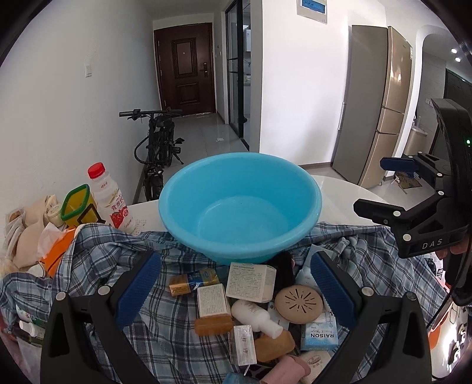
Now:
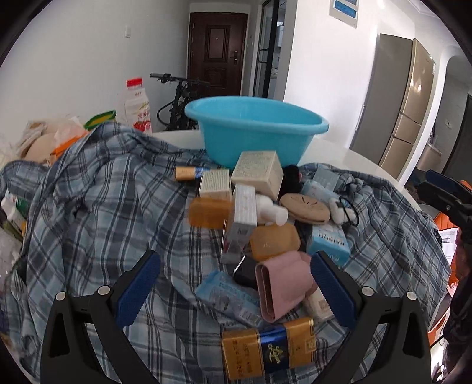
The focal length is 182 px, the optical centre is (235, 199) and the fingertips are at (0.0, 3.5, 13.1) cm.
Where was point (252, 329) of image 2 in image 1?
out of view
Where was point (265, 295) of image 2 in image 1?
out of view
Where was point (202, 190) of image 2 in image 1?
[202, 313]
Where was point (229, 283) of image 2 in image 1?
[243, 382]
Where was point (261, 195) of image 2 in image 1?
[256, 308]
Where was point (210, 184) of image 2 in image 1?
[207, 306]
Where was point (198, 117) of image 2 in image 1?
[174, 238]
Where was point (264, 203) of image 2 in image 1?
[261, 320]
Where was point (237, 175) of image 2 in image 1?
[231, 292]
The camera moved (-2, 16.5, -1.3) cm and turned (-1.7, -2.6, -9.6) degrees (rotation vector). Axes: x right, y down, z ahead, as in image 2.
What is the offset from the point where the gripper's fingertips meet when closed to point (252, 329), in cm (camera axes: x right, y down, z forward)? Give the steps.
In image 1: out of view, so can't triangulate
Depth ≈ 13.6 cm
Right of the camera ≈ 1.5 cm
Down from the camera ≈ 12.0 cm
From the fingertips = (right, down, depth) - fingertips = (1.5, 12.0, 13.6) - (0.0, 3.5, 13.1) = (1.5, 8.5, 0.5) cm
Between the fingers? no
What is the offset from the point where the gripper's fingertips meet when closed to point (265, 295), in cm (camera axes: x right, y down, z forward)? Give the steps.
In image 1: out of view, so can't triangulate
Depth ≈ 15.2 cm
Right of the camera ≈ 2.7 cm
Down from the camera ≈ 8.9 cm
From the fingertips = (right, down, depth) - fingertips = (2.7, 8.9, 15.2) - (0.0, 3.5, 13.1) = (2.7, 5.4, 2.1) cm
Between the fingers? no
